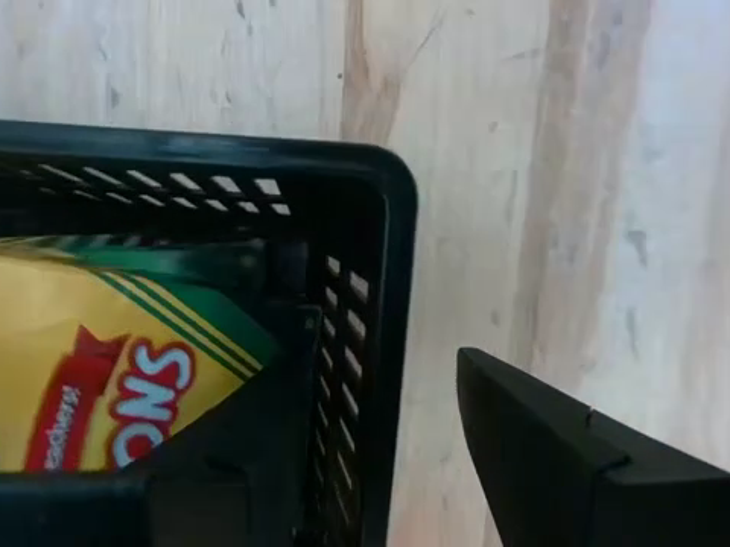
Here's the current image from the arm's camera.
[request] I'm trying to figure out if pixel (x=239, y=173) or pixel (x=311, y=224) is closer to the camera. Which?
[reply] Pixel (x=239, y=173)
[request] Find the distance between pixel (x=549, y=497) and the camera.
[reply] 7.0 centimetres
[request] Compared to pixel (x=409, y=198), how much farther from the lens is pixel (x=583, y=215)?
[reply] 5.4 centimetres
[request] From where the camera sits, does pixel (x=561, y=523) lie nearer than pixel (x=552, y=242)? Answer yes or no.
[reply] Yes
[request] Find the real distance, not the image one, between pixel (x=549, y=497) and pixel (x=561, y=523).
[reply] 0.4 centimetres
[request] Checking: how far is pixel (x=311, y=224) from pixel (x=239, y=173)?
[reply] 3.5 centimetres
[request] If you stretched a string from pixel (x=583, y=215) straight to pixel (x=409, y=198), how long would it be?
[reply] 7.3 centimetres
